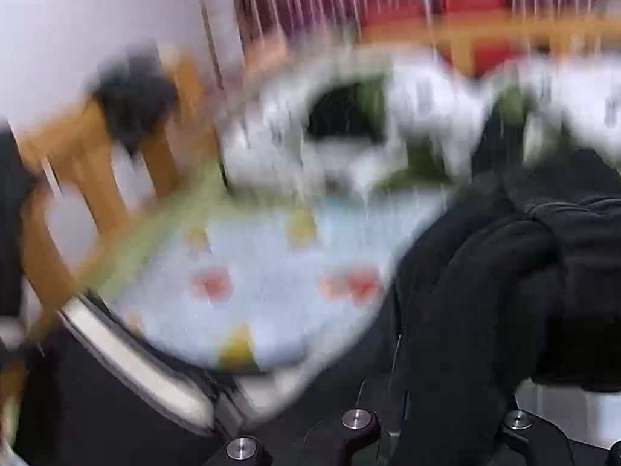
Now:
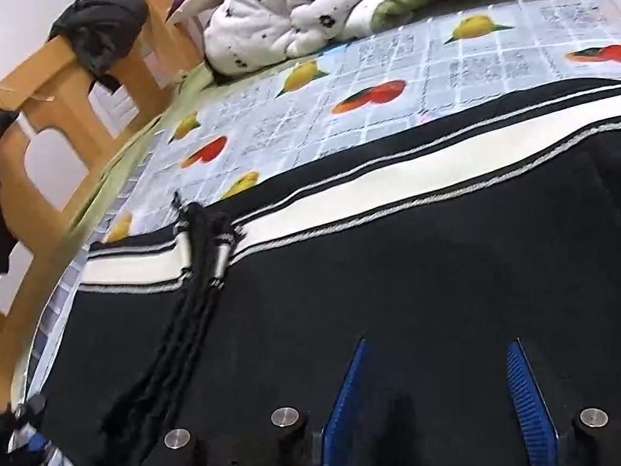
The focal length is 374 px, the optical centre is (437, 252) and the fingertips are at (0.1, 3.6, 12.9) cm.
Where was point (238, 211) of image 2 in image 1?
[233, 372]
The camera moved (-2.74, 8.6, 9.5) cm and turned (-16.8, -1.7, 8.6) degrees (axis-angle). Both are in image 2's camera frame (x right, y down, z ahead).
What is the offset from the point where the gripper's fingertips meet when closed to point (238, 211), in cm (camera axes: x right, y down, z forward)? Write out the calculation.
Match in image 1: (233, 372)
Lens distortion: too large to triangulate
Depth by eye ≈ 26.8 cm
Right of the camera ≈ -15.9 cm
Down from the camera ≈ -3.3 cm
From the fingertips = (right, down, depth) − fingertips = (-15.9, -3.3, 26.8) − (0.1, 3.6, 12.9) = (-16.0, -6.9, 13.9) cm
Between the fingers? no
